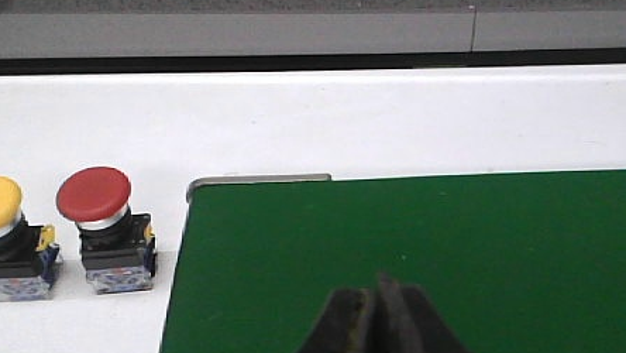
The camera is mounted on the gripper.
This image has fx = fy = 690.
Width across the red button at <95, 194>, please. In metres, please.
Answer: 0.037 metres
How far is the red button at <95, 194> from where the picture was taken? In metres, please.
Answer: 0.372 metres
